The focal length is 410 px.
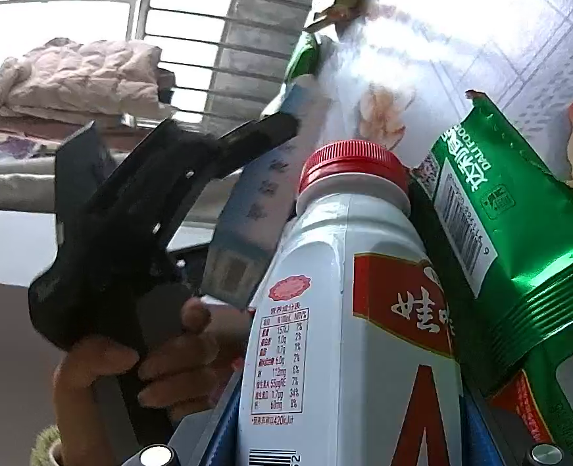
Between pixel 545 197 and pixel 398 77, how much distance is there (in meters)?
0.14

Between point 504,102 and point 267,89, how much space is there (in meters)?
2.33

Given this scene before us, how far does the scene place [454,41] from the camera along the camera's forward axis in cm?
14.9

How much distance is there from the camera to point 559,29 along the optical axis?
0.292 feet

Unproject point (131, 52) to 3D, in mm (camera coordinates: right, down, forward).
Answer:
(-724, -822, 1632)

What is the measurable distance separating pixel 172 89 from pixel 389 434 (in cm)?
201.3

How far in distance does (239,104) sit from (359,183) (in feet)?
7.83

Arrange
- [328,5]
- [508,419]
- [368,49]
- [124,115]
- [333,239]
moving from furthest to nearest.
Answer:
[124,115] → [328,5] → [368,49] → [333,239] → [508,419]

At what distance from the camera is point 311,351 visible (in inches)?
3.49

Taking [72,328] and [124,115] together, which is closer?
[72,328]

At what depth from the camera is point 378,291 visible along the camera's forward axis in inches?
3.70

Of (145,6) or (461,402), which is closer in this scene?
(461,402)

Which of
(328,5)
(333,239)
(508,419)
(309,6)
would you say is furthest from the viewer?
(309,6)

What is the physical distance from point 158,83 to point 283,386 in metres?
1.87

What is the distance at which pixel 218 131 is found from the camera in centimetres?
250.7

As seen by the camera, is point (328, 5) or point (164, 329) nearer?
point (164, 329)

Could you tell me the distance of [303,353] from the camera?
0.09 metres

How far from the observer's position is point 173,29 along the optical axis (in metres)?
1.93

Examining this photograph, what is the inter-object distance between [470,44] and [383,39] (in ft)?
0.33

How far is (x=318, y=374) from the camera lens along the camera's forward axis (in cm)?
8.4

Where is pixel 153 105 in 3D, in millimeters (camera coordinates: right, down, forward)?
(-561, -531, 1573)

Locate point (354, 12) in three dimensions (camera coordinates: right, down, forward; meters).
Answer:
(0.047, -0.176, 0.287)

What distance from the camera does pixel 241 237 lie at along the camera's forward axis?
0.668ft
